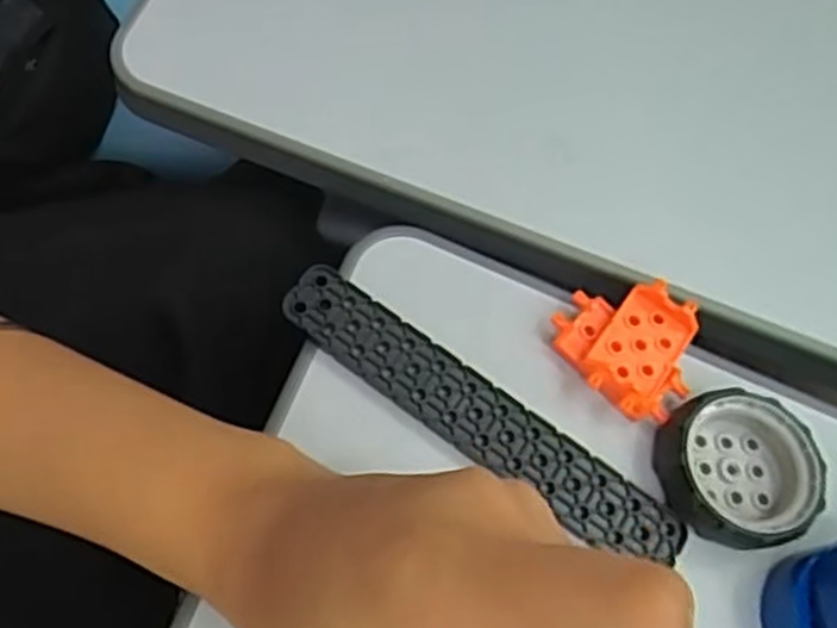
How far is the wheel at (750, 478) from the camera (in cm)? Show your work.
Endpoints: (652, 468), (827, 468)
Actual span ≈ 5.8 cm
Span in pixels = 827 - 652 = 175 px
Focal length ≈ 860 px
Depth = focal length · actual span / span in pixels = 860 · 5.8 / 175 = 28.5 cm
